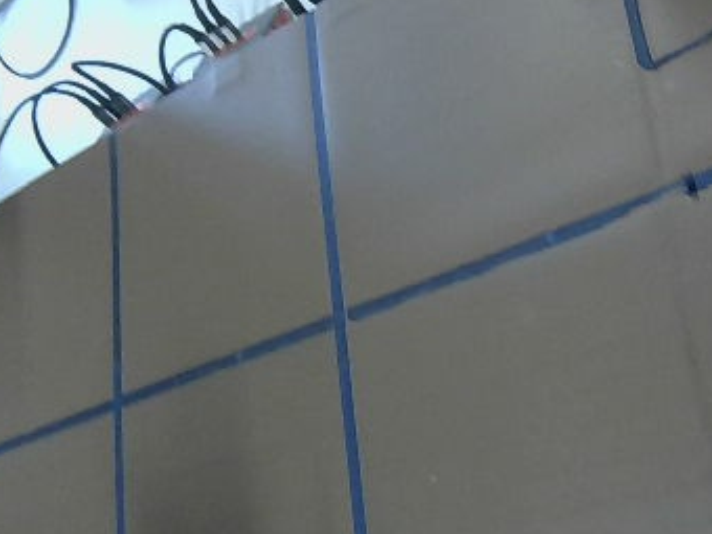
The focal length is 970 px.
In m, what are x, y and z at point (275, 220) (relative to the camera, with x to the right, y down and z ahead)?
(-0.057, -0.033, 0.712)

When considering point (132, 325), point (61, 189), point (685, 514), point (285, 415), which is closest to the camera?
point (685, 514)

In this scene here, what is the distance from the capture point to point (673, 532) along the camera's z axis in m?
0.467

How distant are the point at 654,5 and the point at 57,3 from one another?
802 mm

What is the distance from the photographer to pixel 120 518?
76.7 cm

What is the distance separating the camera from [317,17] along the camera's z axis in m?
0.722

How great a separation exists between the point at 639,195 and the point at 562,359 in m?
0.099

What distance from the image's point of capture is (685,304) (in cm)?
48.4

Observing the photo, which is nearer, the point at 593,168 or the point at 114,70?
the point at 593,168

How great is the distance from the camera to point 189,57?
0.893 metres

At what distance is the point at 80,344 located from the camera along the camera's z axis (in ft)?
2.786

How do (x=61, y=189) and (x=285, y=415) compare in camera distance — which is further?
(x=61, y=189)

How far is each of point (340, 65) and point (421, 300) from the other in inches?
7.62

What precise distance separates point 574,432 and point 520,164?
0.533 ft

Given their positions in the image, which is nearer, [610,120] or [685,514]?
[685,514]

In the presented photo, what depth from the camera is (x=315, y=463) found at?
64.1 centimetres

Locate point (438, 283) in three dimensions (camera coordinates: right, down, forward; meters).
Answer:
(0.051, 0.010, 0.599)

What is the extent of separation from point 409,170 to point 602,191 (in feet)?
0.479

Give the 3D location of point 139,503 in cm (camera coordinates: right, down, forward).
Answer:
(-16.0, 17.7, 75.6)

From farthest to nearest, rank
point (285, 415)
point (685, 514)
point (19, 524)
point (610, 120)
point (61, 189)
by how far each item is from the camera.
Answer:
point (61, 189) → point (19, 524) → point (285, 415) → point (610, 120) → point (685, 514)

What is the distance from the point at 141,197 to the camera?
83.1 cm

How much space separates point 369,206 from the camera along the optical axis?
0.651 meters

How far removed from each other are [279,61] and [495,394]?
1.066 ft
